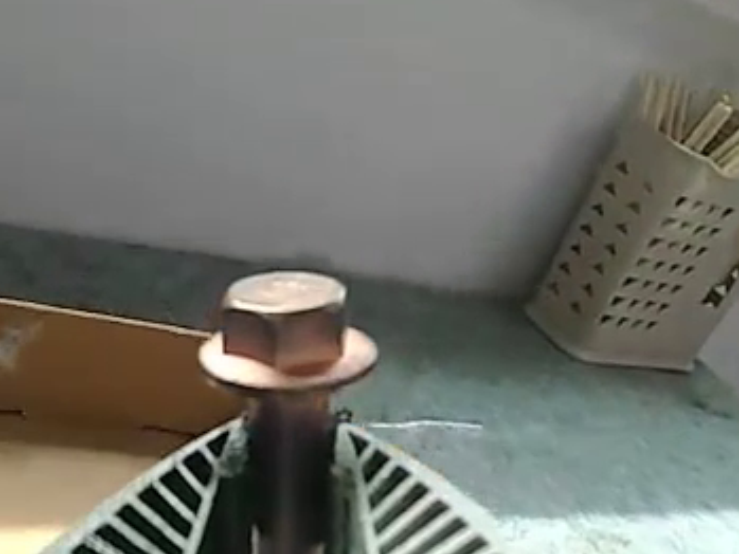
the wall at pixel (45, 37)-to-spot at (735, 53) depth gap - 9.3 inches.
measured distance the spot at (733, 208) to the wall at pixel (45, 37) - 17.7 inches.
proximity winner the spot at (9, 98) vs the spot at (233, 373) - The spot at (233, 373).
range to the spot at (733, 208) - 25.8 inches.
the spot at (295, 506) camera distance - 4.8 inches.
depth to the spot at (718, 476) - 24.4 inches.
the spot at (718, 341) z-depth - 33.0 inches.
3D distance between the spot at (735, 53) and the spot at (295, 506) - 25.6 inches.
